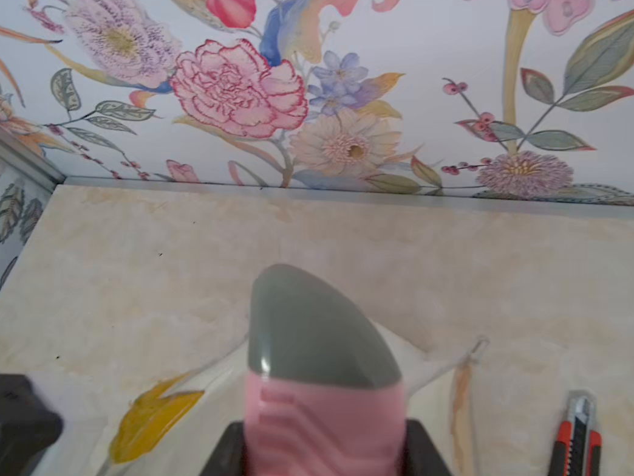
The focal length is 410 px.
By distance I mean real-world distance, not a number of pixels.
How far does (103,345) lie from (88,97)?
11.11 inches

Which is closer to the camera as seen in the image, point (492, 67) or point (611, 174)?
point (492, 67)

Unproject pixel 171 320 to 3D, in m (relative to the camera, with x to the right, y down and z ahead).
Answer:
(-0.178, 0.092, 0.506)

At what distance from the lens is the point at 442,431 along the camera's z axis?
372 mm

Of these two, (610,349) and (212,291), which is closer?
(610,349)

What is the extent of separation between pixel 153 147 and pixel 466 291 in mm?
428

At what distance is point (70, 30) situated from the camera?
39.4 cm

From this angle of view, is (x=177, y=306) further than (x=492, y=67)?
Yes

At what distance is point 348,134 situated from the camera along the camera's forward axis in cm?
43.4

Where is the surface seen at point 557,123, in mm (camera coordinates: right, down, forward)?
(214, -96, 356)

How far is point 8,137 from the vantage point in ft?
2.00

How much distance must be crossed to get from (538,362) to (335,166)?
0.940 ft

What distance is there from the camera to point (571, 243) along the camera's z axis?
413 mm

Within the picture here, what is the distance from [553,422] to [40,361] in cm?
58.5

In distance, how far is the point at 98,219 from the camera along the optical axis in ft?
2.02

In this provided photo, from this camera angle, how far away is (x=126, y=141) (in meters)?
0.56

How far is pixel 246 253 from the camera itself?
1.694 ft
